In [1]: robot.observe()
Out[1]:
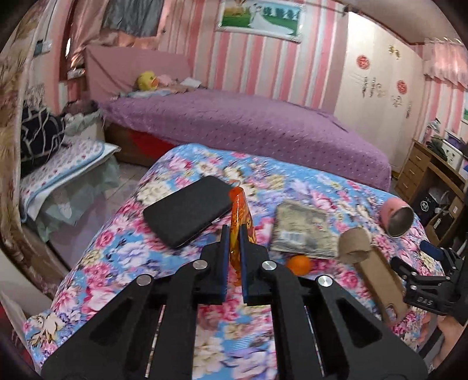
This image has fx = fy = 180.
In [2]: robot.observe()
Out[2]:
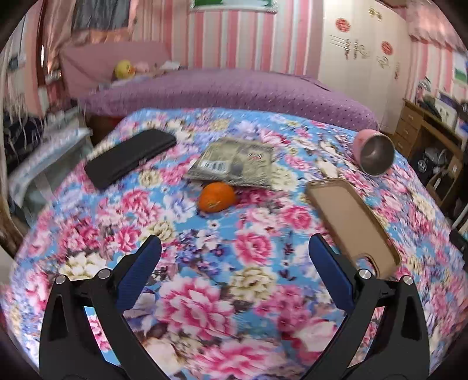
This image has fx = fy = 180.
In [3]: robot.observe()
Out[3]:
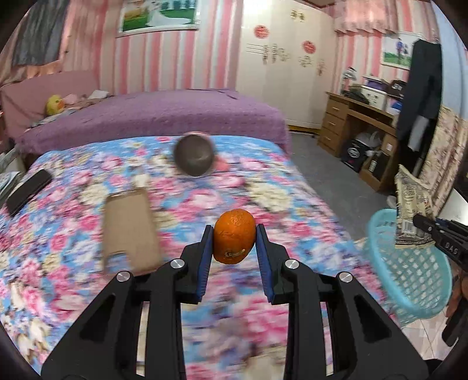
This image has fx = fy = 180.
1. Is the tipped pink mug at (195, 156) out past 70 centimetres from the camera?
No.
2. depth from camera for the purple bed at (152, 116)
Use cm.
86.4 centimetres.
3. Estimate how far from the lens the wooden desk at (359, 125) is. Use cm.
165.5 centimetres.
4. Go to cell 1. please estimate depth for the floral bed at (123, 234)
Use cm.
20.5 centimetres.
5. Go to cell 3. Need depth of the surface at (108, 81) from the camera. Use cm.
201.7 centimetres.
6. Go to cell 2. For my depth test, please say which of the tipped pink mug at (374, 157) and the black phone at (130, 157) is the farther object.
The tipped pink mug.
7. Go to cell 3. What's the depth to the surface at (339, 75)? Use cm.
210.3 centimetres.
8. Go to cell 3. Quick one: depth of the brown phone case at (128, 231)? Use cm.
19.3 centimetres.
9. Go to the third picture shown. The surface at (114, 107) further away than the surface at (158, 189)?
Yes.
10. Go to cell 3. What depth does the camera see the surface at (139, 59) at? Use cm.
200.2 centimetres.
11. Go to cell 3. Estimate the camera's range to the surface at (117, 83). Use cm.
209.4 centimetres.
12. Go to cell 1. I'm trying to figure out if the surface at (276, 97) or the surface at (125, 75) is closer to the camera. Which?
The surface at (125, 75).
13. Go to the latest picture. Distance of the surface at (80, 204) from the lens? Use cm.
21.6 centimetres.
